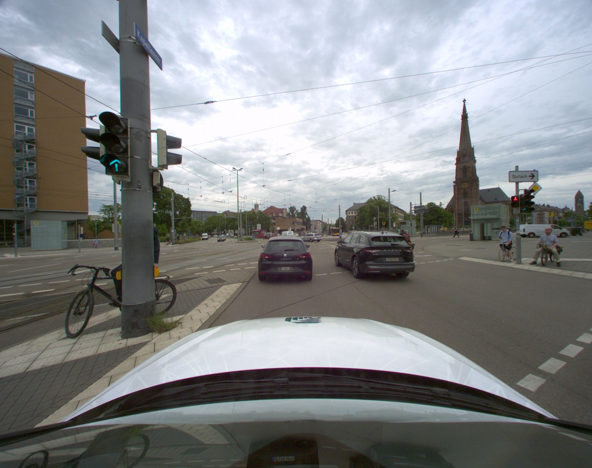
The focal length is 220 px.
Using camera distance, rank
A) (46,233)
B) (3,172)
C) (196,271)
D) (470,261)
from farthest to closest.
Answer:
1. (3,172)
2. (46,233)
3. (470,261)
4. (196,271)

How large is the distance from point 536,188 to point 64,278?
2045 cm

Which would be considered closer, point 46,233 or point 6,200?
point 46,233

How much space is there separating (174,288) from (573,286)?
1050 cm

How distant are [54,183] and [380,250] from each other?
70731mm

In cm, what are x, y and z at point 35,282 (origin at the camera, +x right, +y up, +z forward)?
(-959, -178, 801)

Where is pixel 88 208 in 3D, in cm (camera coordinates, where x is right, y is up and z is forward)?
(-5136, 589, 5380)

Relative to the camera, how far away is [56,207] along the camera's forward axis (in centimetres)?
4852

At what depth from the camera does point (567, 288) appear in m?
6.02

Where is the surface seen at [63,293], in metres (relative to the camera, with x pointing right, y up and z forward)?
(-6.66, -1.70, 6.23)

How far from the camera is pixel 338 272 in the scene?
8.68 meters

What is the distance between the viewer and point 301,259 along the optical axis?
643 cm

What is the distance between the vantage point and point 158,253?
19795mm

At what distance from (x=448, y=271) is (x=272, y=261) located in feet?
23.8

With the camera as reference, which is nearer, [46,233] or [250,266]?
[250,266]

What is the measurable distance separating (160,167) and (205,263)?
374 inches

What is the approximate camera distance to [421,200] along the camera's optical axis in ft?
149

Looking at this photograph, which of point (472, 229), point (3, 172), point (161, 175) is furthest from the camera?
point (3, 172)

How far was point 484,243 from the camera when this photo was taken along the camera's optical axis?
21.9 metres

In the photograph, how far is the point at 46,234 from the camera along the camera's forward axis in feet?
101

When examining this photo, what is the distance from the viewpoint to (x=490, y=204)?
26.0m

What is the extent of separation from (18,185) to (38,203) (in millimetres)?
4201

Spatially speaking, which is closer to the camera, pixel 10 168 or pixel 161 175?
pixel 161 175
